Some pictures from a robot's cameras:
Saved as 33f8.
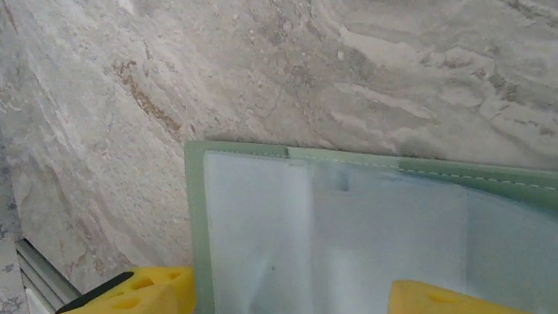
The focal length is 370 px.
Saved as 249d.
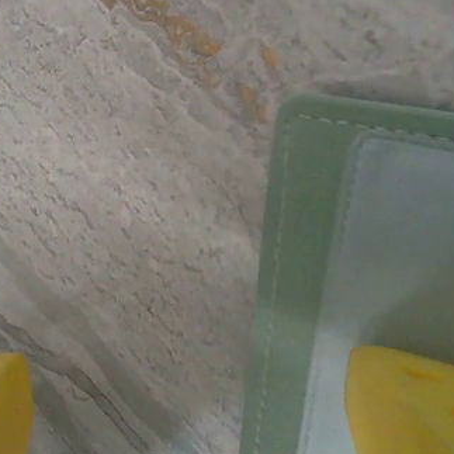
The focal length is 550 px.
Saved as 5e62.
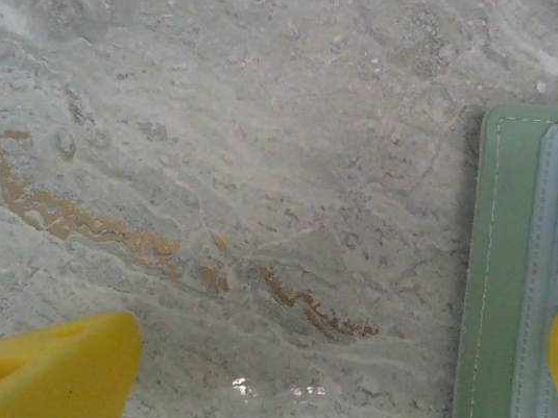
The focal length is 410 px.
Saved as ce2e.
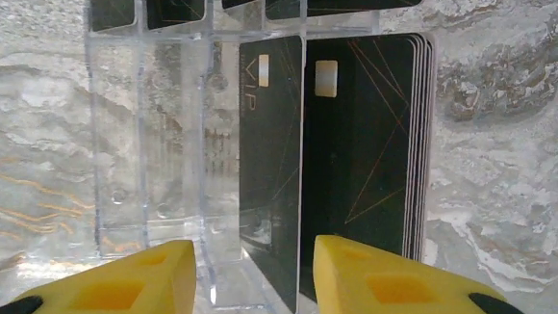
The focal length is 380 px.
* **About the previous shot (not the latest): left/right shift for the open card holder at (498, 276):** right: 36 millimeters
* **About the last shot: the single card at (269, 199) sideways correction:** right: 5 millimeters
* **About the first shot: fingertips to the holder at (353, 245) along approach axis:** 25 millimeters
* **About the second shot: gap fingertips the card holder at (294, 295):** 28 millimeters
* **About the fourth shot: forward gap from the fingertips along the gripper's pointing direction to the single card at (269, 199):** 34 millimeters
